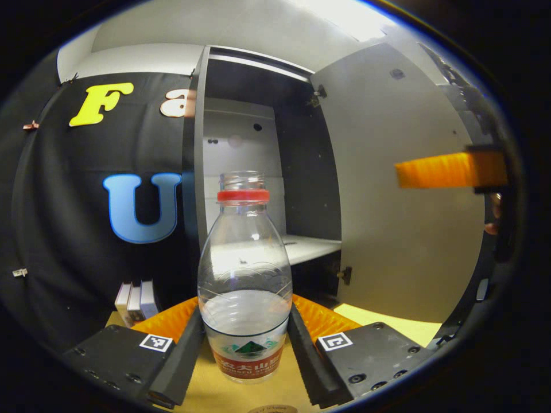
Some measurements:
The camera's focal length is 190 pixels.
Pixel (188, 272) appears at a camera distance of 0.594 m.
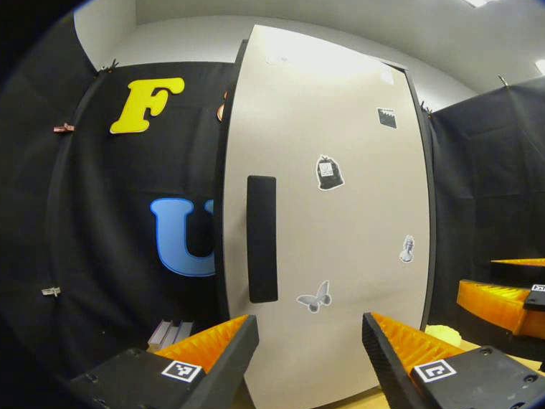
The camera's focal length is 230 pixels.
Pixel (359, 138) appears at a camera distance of 0.332 m.
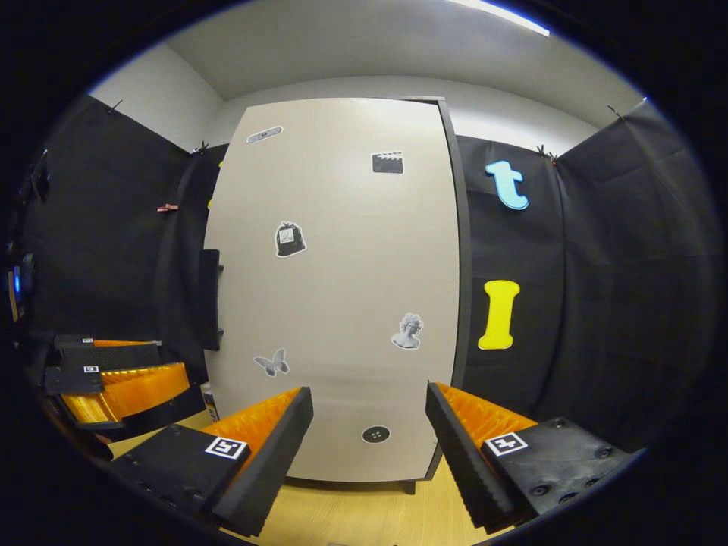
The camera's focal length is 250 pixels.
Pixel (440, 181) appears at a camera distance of 0.320 m.
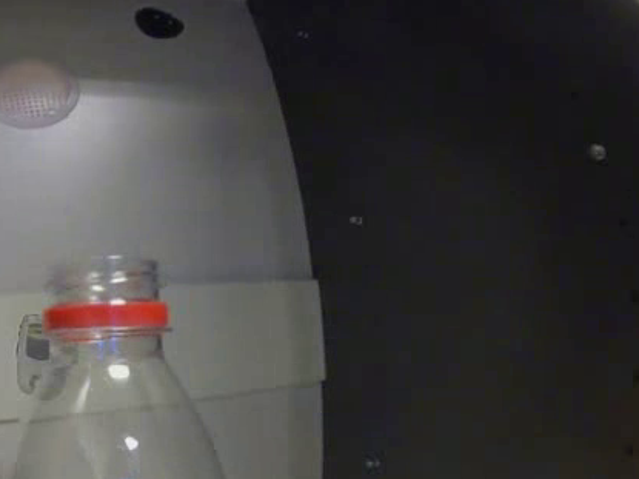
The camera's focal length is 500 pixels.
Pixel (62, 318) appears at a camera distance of 0.092 m.
